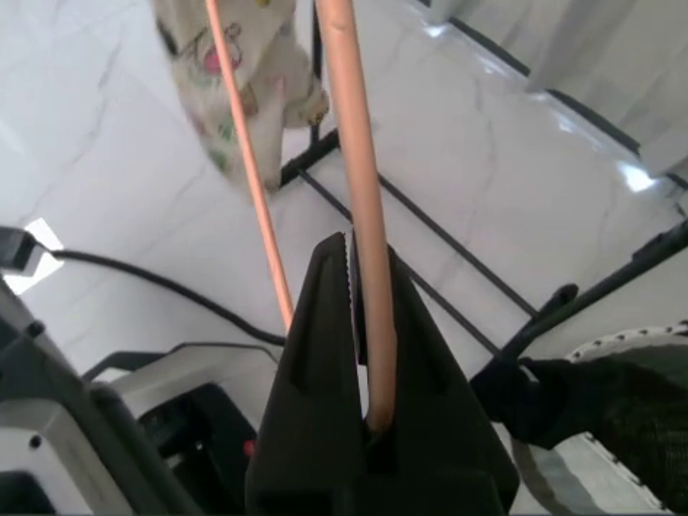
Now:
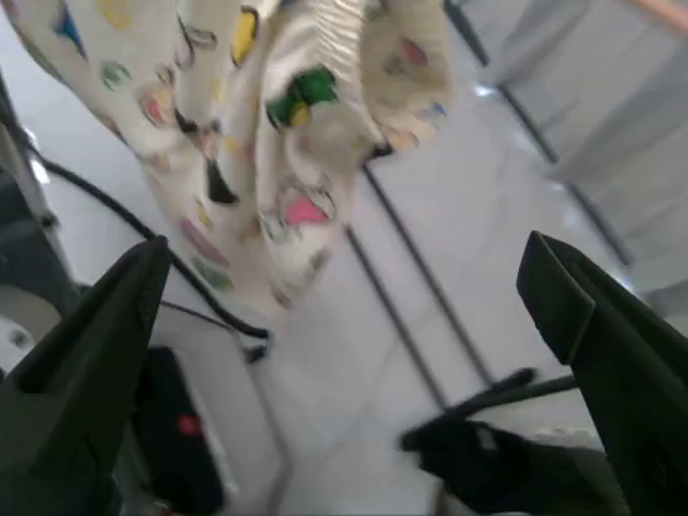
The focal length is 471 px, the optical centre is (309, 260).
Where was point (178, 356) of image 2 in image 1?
[223, 386]
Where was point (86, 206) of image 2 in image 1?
[101, 276]
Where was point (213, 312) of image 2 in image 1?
[246, 335]
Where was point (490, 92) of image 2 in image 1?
[443, 29]
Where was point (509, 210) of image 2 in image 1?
[498, 138]
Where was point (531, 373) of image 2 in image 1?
[574, 287]
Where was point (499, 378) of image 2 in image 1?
[538, 306]
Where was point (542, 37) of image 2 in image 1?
out of view
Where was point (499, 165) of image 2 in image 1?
[474, 97]
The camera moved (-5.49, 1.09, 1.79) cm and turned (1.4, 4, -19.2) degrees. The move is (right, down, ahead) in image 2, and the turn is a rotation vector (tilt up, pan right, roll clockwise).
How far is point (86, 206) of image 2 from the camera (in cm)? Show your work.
Match in image 1: (101, 276)
Lens distortion: small
Without the rotation = (101, 276) rotated by (-1.4, -4, 19.2) degrees = (66, 211)
Disparity in x = 66 − 86 = -20 px
Pixels from centre = 66 − 309 = -243 px
Depth = (focal length × move right − pixels from centre × move ahead) ÷ disparity = (471 × (-5.49) − (-243) × 1.79) ÷ (-20) = (-2585.79 − (-434.97)) ÷ (-20) = -2150.82 ÷ (-20) = 107.5 cm
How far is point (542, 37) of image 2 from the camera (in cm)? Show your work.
Match in image 1: out of view, so can't triangulate
Depth by eye ≈ 138.2 cm
